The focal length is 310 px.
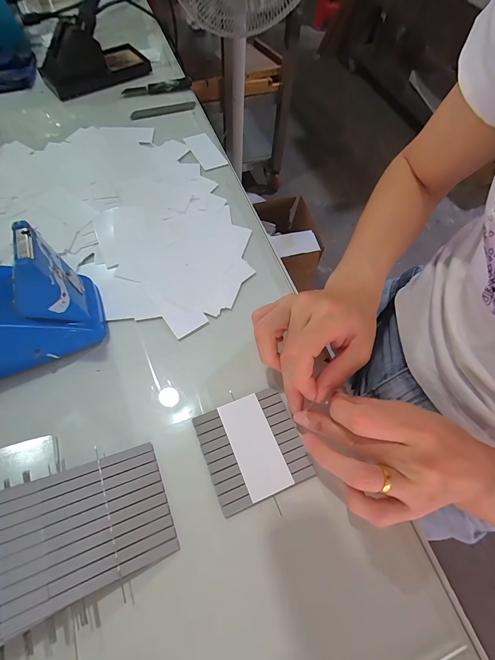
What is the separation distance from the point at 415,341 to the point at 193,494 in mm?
277

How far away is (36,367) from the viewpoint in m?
0.276

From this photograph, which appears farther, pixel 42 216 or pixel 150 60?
pixel 150 60

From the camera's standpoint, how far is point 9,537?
0.644 feet

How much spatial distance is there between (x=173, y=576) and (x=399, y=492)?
16.3 centimetres

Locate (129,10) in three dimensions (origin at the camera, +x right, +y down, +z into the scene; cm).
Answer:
(-23.9, -65.0, 62.6)

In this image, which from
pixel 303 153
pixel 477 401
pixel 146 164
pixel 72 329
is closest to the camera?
pixel 72 329

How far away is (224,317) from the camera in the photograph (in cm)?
31.0

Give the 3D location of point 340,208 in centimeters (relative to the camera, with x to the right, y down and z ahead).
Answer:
(48.4, -63.4, 161.1)

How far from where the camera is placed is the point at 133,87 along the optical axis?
0.496 m

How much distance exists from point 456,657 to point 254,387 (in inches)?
8.44

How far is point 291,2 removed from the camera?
0.801m

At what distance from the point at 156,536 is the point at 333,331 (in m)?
0.193

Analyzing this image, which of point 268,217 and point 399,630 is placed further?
point 268,217

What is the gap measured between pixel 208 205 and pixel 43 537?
34.9 centimetres

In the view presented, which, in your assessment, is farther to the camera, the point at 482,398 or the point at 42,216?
the point at 42,216

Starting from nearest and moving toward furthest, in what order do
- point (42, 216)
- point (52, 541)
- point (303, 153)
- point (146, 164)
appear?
point (52, 541), point (42, 216), point (146, 164), point (303, 153)

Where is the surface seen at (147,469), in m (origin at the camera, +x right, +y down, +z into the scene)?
(-0.078, 0.108, 0.239)

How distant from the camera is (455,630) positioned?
20.3cm

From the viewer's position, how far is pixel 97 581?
0.197 meters

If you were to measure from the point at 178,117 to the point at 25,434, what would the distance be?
0.465 meters

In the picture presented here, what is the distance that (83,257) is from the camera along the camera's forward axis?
1.095 ft

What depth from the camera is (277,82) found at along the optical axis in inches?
47.99
